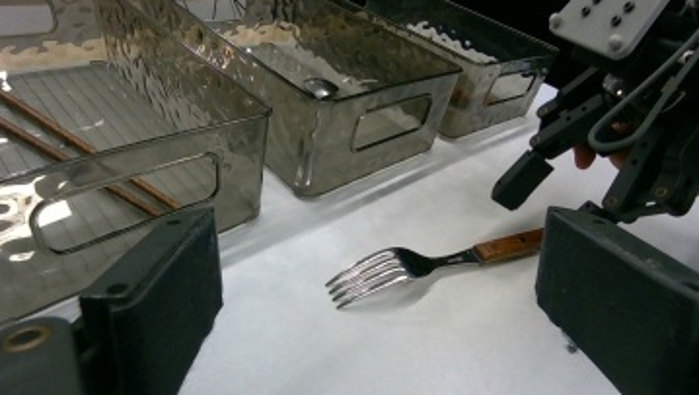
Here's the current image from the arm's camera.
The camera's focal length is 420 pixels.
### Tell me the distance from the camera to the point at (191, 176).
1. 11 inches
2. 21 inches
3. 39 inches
1

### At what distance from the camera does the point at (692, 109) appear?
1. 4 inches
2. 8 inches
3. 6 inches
2

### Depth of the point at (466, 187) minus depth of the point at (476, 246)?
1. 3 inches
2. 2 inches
1

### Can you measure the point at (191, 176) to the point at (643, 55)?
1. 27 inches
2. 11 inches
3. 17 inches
2

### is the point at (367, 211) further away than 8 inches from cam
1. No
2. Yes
2

